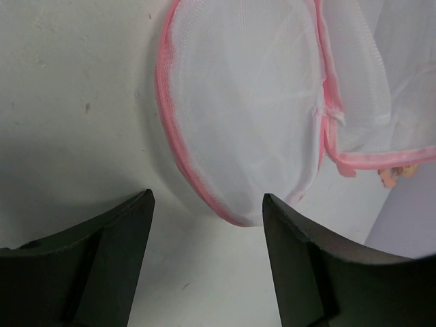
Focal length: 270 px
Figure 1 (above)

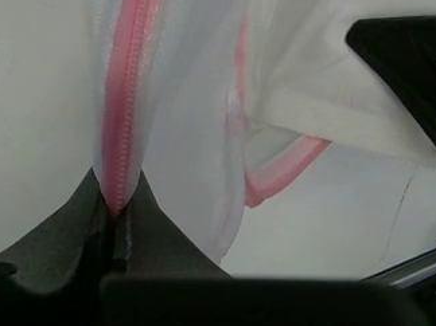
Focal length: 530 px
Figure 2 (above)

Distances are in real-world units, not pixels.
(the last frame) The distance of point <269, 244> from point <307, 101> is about 7.1 inches.
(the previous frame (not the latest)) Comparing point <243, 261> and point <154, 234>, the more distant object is point <243, 261>.
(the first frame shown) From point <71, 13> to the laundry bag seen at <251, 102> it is 4.8 inches.
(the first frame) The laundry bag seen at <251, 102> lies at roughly 7.5 inches from the camera.
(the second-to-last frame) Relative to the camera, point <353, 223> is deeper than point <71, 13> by 17.0 inches.
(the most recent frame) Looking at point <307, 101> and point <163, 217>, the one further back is point <307, 101>.
